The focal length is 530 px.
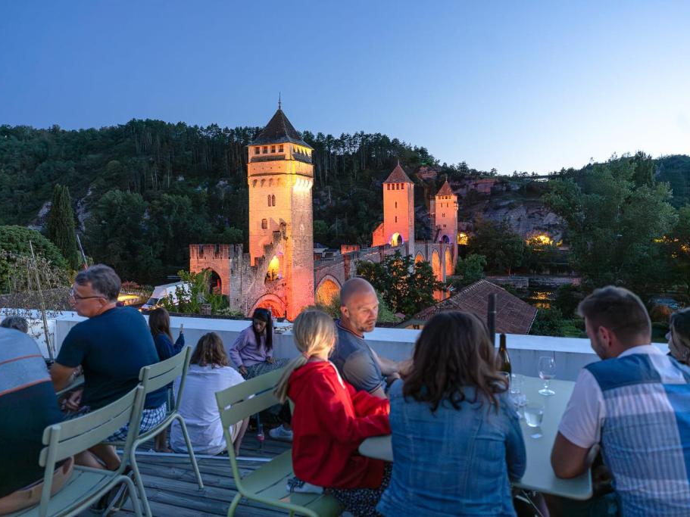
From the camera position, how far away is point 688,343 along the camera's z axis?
2099 mm

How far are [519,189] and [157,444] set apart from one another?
2363 inches

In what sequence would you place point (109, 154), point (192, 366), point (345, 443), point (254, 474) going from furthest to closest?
point (109, 154) → point (192, 366) → point (254, 474) → point (345, 443)

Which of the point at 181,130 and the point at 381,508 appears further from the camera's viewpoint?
the point at 181,130

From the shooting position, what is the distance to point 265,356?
3904 mm

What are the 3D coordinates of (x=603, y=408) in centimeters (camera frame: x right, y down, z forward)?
(75, 44, 155)

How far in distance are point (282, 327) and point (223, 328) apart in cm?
48

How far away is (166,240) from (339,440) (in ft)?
150

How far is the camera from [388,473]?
2035mm

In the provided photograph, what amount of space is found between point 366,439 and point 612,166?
86.2 feet

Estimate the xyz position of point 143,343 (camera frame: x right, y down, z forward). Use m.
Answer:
(-0.95, 0.40, 2.51)

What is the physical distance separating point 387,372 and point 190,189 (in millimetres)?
56976

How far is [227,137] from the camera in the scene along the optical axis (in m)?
71.0

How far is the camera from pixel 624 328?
1.71 metres

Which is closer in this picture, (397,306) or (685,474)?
(685,474)

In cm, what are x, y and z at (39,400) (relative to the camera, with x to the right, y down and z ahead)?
(-105, 49, 182)

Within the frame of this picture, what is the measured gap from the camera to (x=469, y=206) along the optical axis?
195 ft

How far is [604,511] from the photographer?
176cm

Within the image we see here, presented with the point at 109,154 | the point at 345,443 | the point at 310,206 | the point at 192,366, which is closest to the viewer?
the point at 345,443

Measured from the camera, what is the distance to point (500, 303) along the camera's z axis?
49.2ft

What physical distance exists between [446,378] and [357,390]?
0.76 metres

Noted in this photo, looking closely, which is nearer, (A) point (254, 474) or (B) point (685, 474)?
(B) point (685, 474)

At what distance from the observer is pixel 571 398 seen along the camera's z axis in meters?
1.61
